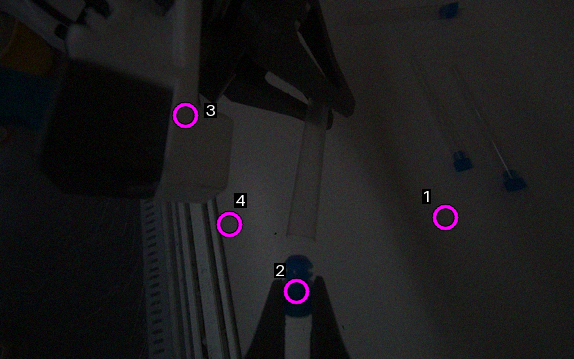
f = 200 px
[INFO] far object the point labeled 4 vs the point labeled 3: the point labeled 4
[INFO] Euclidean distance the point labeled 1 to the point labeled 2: 9.0 in
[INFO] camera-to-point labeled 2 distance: 3.5 in
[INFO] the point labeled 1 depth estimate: 9.1 in
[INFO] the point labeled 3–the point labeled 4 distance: 9.8 in
